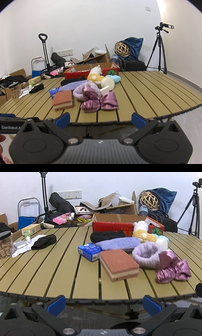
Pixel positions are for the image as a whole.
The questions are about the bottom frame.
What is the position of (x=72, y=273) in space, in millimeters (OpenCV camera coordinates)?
(-74, 49, 300)

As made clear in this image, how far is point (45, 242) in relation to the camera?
0.45 metres

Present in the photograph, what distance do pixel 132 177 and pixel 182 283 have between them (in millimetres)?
1167

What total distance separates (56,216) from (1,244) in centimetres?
56.7

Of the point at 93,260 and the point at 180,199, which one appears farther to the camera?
the point at 180,199

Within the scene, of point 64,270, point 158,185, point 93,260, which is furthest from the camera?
point 158,185

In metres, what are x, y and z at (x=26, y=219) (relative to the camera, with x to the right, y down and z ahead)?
(-0.763, -0.379, 1.047)

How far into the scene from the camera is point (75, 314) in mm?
699

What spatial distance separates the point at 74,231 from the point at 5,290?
46.8 centimetres

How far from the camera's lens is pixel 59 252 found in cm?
40.8

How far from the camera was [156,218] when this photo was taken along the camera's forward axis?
0.69 meters

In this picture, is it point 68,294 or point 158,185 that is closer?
point 68,294

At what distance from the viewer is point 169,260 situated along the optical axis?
0.24m

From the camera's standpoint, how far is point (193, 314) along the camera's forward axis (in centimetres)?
6.7

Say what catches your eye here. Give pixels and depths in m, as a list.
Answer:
- sponge (119,264): 0.280 m
- red box (113,226): 0.501 m
- slatted table (43,271): 0.307 m
- jar (4,244): 0.364 m
- blue carton (88,251): 0.349 m

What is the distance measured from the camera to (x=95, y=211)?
33.68 inches

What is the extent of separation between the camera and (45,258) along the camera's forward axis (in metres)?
0.38

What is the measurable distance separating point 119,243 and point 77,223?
45.8 cm
